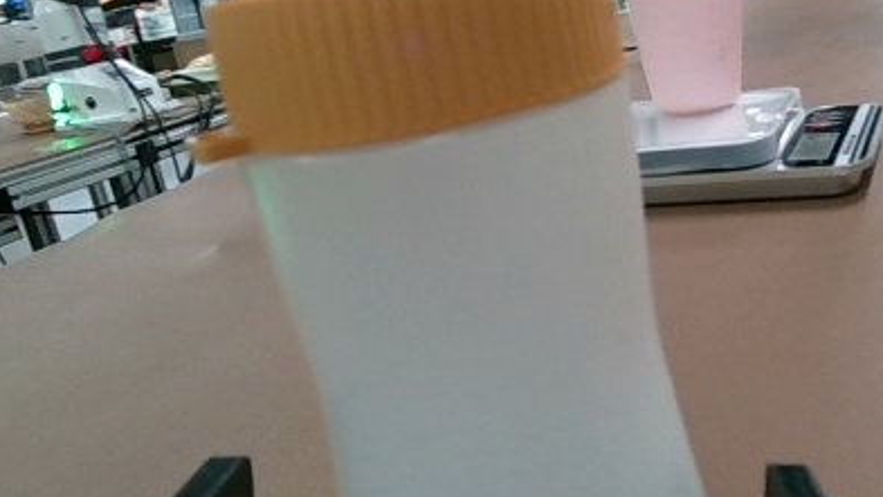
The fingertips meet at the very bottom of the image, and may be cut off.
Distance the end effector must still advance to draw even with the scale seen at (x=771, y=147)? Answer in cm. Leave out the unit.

32.8

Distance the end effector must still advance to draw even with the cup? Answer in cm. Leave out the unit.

39.3

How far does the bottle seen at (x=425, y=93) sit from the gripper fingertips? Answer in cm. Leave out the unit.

10.8

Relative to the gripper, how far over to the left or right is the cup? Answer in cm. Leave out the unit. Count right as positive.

8.4

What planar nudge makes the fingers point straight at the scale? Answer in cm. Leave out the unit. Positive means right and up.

(12.4, 3.1)

